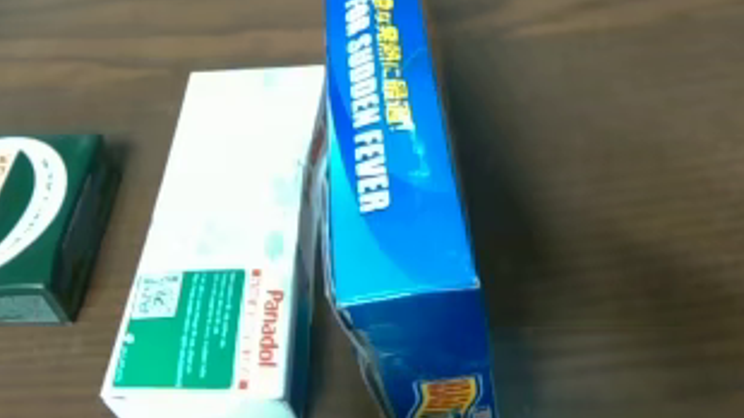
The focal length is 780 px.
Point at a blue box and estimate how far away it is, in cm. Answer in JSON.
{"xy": [404, 282], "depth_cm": 13.0}
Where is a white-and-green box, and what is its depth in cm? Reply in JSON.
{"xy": [212, 349], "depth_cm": 20.9}
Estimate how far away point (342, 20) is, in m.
0.173
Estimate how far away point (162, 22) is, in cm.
34.7
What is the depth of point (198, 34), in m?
0.339
